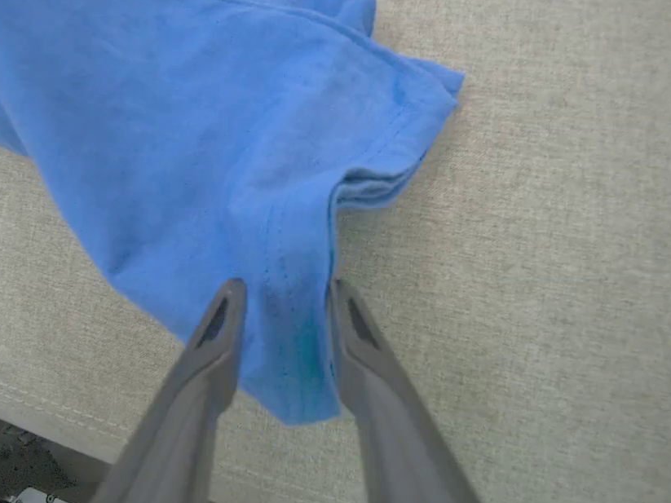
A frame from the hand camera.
Q: How far is the bright blue jersey garment at pixel column 175, row 127 from me, looking through this camera (mm)? A rough figure will do. Spell it out.
A: one hundred sixty-two millimetres
Q: depth of the point at column 200, row 51
Answer in mm. A rough figure will do. Spell it out.
A: one hundred sixty-eight millimetres
Q: Say the depth of the point at column 282, row 474. Answer in mm. A rough figure will do. Spell it out.
A: one hundred fifty-one millimetres
Q: Which is further off, the point at column 572, row 403 or the point at column 359, row 314?
A: the point at column 572, row 403
Q: Need depth of the point at column 211, row 193 from the camera. Answer in mm. A rough figure will do. Spell it out.
A: one hundred fifty-seven millimetres
Q: Depth of the point at column 364, row 237 from the viewer (mm)? A rough figure will do. Spell it out.
A: one hundred fifty-eight millimetres
Q: What's the straight distance from the bright blue jersey garment at pixel column 175, row 127 over to the point at column 200, row 51 (mm)? A rough figure will do. Spell it out.
A: thirty-seven millimetres
